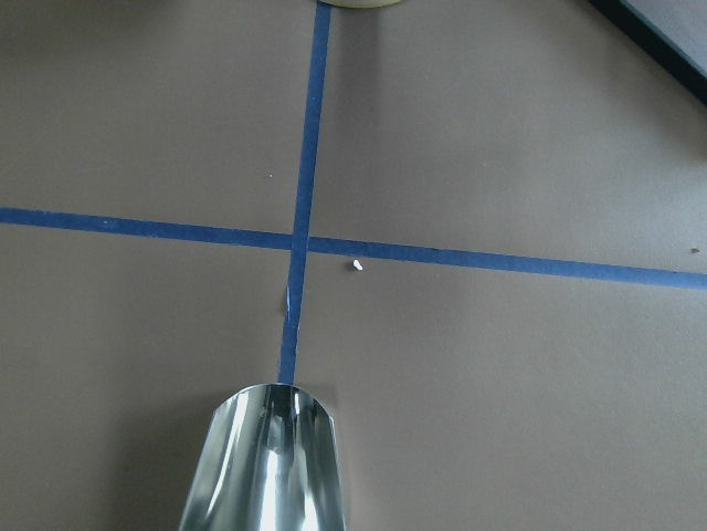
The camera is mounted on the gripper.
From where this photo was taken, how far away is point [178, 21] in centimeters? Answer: about 33.3 centimetres
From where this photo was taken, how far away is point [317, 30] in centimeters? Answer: about 33.7 centimetres
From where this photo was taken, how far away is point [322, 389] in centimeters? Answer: about 32.5 centimetres
